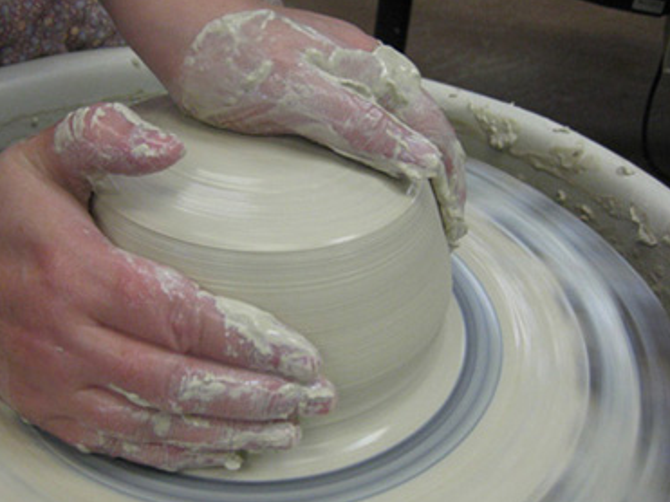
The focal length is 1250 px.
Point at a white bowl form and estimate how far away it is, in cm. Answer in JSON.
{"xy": [297, 246], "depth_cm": 55.8}
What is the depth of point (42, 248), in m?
0.553
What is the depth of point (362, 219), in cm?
57.4
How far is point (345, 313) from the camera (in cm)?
56.8
